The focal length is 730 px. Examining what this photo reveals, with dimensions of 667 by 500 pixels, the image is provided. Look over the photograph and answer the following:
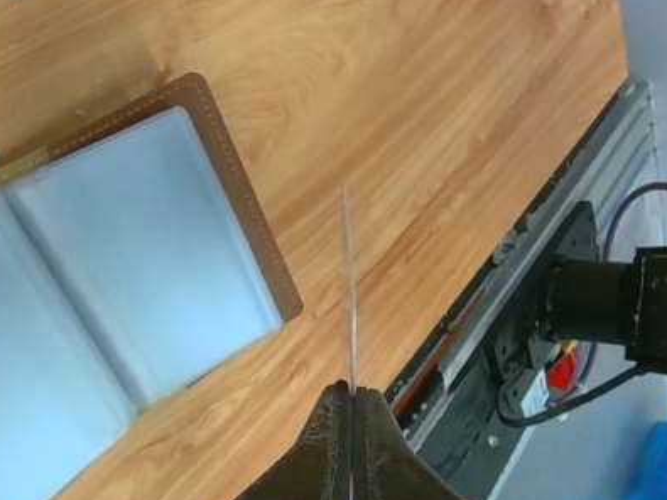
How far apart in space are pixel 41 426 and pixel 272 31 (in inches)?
7.56

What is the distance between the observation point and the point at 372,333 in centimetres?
39.7

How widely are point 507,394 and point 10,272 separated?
379mm

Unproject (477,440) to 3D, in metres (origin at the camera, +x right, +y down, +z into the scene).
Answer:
(0.099, 0.131, 0.489)

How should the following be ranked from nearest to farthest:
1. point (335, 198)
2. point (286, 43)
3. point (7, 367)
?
point (7, 367) → point (286, 43) → point (335, 198)

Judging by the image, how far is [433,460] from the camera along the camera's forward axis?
452 mm

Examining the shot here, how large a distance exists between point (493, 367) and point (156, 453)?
285 mm

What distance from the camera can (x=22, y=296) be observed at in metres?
0.232

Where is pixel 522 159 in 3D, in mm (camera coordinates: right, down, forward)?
(137, -64, 530)

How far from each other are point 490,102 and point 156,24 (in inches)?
10.50

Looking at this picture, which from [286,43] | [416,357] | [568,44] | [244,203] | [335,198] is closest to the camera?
[244,203]

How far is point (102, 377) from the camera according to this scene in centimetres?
25.4

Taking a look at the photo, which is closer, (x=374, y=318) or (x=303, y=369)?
(x=303, y=369)

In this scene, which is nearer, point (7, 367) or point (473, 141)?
point (7, 367)

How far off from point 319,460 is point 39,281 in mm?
166

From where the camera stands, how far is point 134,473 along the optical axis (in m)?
0.281

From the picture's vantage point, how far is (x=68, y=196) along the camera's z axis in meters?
0.237

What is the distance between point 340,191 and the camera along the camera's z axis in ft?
1.219

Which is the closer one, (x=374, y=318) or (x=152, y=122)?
(x=152, y=122)

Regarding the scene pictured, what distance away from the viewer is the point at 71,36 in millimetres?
257

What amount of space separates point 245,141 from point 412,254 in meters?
0.143

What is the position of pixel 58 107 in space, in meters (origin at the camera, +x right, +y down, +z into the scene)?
(-0.092, -0.048, 0.254)

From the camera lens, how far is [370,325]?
0.397 m
